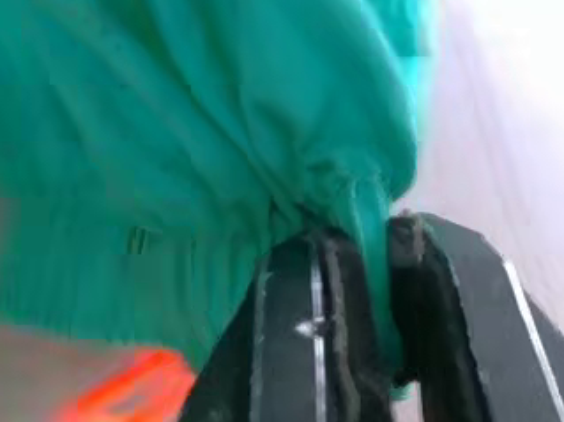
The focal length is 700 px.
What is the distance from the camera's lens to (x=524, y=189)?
0.871ft

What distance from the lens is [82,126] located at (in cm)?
12.5

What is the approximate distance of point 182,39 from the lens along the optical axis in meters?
0.107

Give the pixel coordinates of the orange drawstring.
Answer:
[121, 405]

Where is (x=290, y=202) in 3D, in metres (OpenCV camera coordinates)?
(0.001, -0.001, 0.101)

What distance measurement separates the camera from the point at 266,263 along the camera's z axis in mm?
81

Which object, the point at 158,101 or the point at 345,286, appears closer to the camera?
the point at 345,286

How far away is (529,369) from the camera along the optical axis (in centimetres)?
6.5

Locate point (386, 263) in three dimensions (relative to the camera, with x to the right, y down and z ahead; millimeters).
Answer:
(13, 7, 87)

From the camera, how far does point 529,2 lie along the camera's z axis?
286 millimetres

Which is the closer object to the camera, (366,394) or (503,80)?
(366,394)

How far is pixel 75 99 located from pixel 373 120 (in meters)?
0.058

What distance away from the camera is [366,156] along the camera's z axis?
9.4 cm

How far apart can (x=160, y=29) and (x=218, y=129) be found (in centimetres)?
1.8

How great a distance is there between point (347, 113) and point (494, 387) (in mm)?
44

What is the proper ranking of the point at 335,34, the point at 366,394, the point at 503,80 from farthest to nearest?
1. the point at 503,80
2. the point at 335,34
3. the point at 366,394

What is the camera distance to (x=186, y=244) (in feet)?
0.398

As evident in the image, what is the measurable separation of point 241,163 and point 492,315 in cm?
5.1
